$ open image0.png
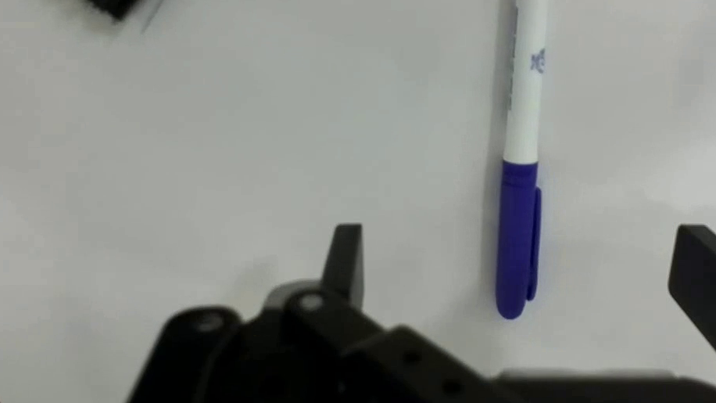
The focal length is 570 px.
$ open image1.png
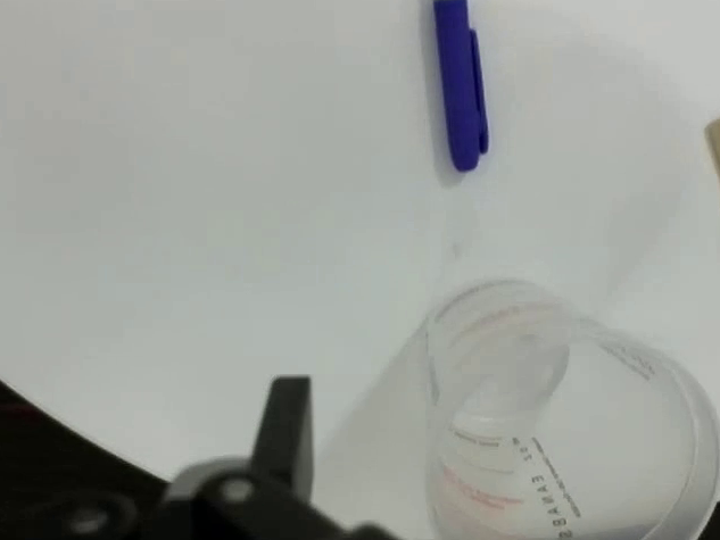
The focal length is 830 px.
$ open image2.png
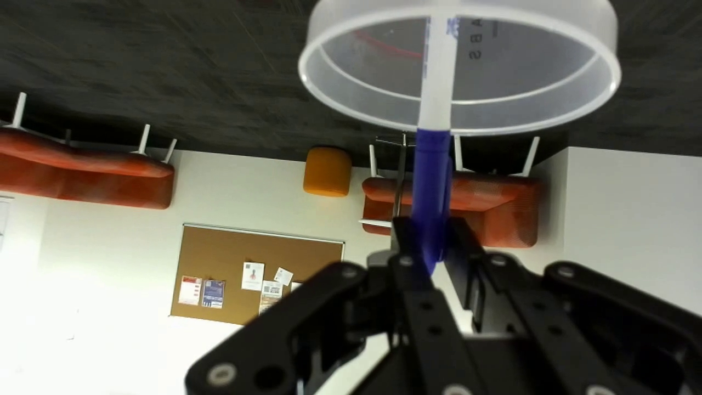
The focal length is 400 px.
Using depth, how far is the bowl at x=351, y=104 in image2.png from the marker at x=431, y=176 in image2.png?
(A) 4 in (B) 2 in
B
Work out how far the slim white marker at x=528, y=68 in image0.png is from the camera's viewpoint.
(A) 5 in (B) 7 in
B
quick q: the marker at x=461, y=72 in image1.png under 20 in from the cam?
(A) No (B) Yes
B
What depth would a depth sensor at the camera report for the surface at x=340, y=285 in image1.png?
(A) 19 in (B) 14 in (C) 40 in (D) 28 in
B
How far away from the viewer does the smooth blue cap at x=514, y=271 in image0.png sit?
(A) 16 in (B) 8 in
B
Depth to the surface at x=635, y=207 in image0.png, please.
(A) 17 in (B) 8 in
B
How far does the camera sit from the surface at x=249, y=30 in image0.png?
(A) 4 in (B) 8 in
B
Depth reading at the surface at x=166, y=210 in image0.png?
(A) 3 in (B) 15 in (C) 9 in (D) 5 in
C
